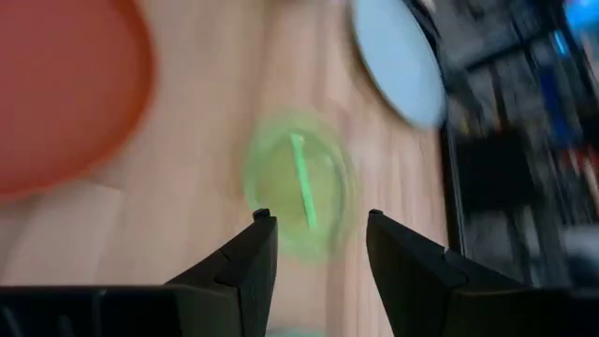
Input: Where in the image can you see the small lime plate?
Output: [299, 180]
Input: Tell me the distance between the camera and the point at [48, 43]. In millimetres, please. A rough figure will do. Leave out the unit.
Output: 194
